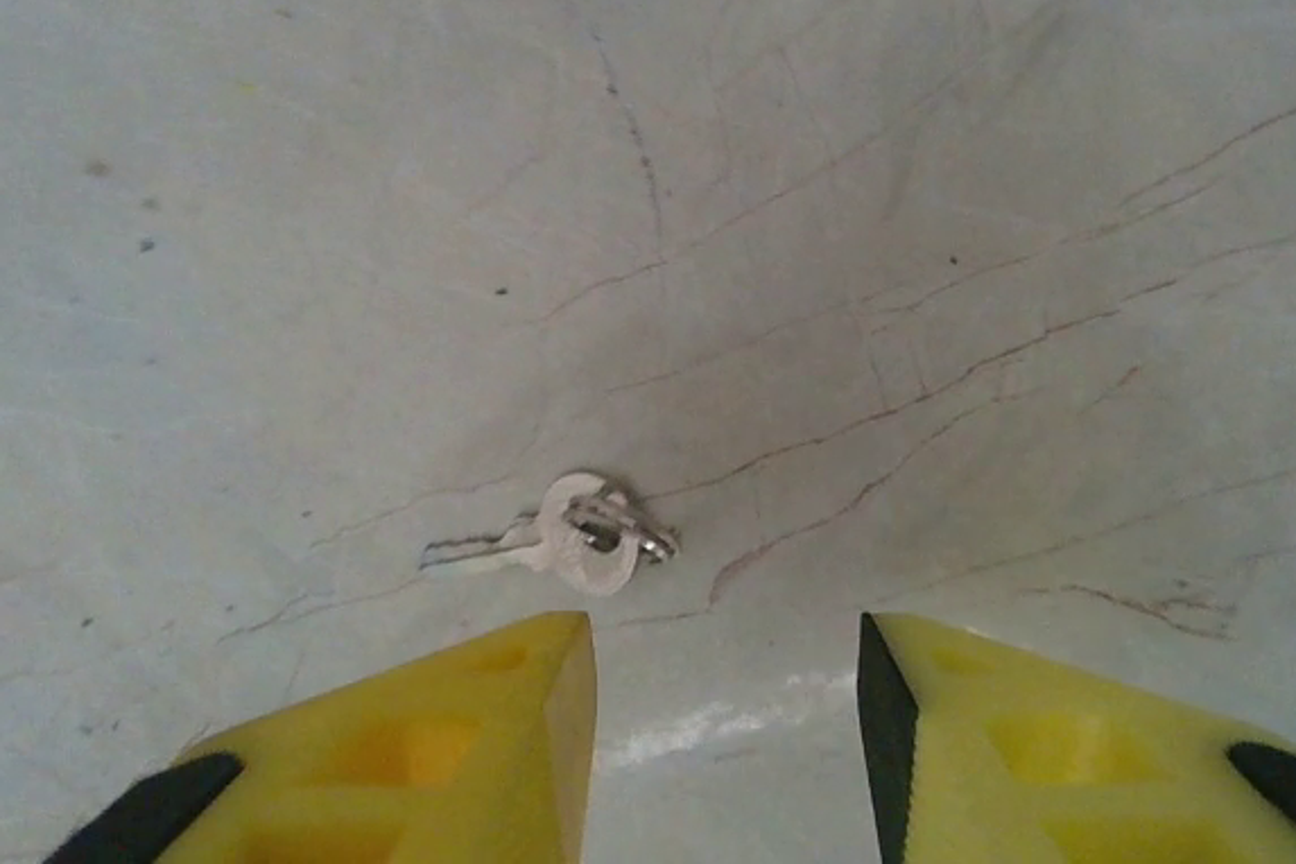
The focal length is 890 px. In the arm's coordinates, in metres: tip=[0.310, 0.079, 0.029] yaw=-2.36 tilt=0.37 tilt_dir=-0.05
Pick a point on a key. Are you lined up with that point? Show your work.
Key: pixel (568, 541)
Spot straight below the gripper: (763, 581)
Error right in the picture ~ -0.025 m
Error up in the picture ~ 0.003 m
Picture right, in the arm's axes = (cos(yaw), sin(yaw)) = (cos(-2.36), sin(-2.36)) = (-0.710, -0.704)
Picture up, in the arm's axes = (-sin(yaw), cos(yaw)) = (0.704, -0.710)
Move = error right * picture right + error up * picture up = -0.025 * (-0.710, -0.704) + 0.003 * (0.704, -0.710) = (0.020, 0.015) m
Goal = tip + move = (0.310, 0.079) + (0.020, 0.015) = (0.330, 0.094) m
Distance to move = sqrt(0.020**2 + 0.015**2) = 0.025 m
Lined up (within 0.02 m)? 0.025 >= 0.02, so no
